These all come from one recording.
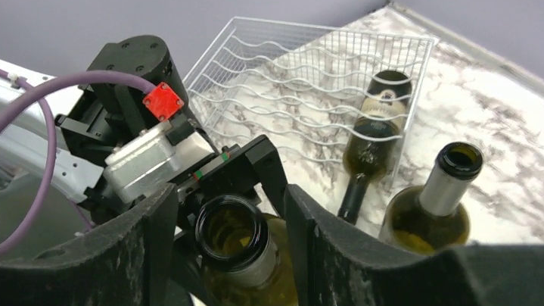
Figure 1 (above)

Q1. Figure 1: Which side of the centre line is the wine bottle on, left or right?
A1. right

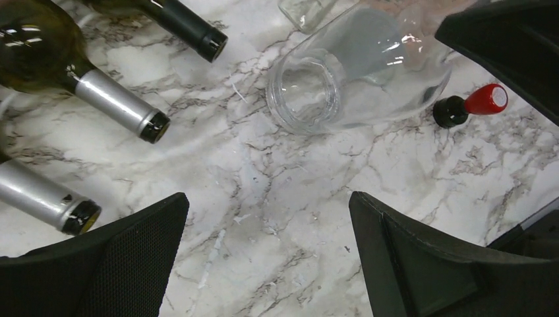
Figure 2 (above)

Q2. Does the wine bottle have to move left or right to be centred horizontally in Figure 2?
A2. right

